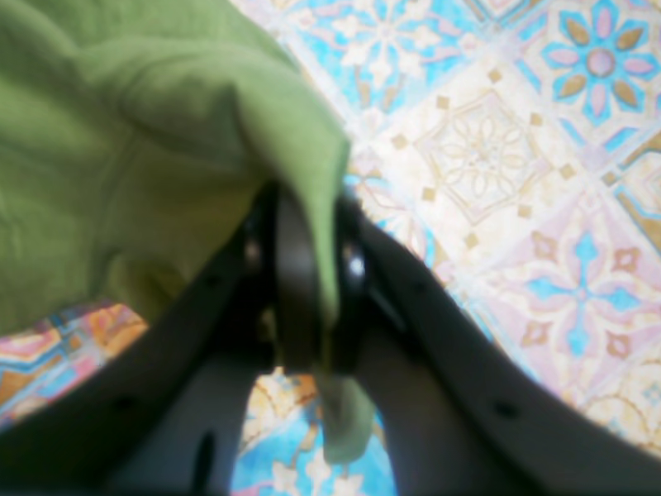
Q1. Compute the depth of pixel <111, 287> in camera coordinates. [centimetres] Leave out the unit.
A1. 19.8

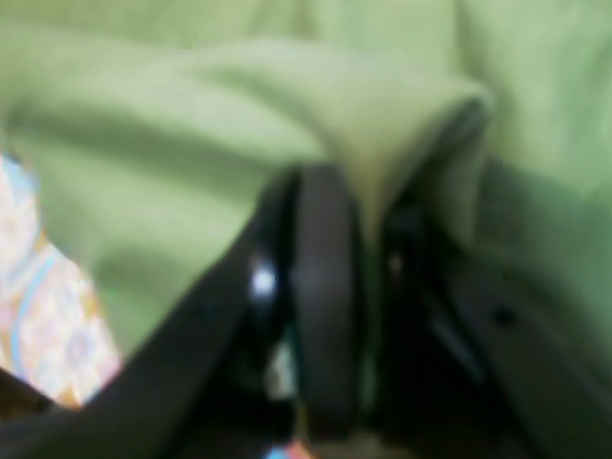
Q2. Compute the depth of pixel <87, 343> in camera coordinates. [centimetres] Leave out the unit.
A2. 27.3

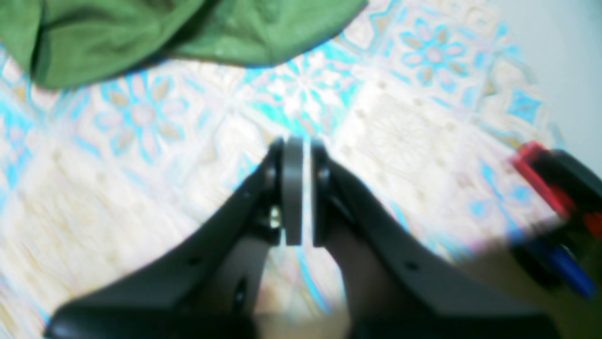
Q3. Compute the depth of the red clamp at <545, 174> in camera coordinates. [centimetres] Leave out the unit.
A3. 20.3

